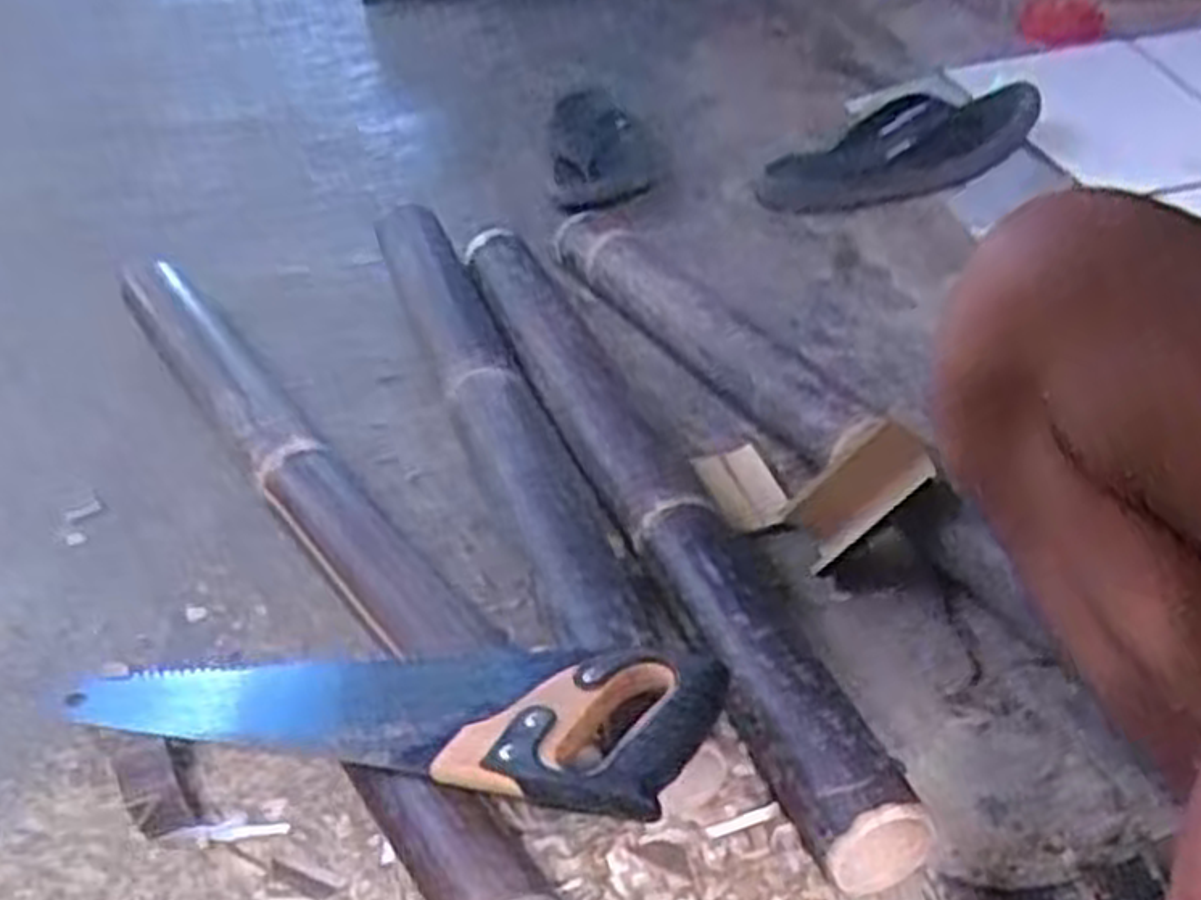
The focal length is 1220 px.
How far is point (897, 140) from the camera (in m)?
1.213
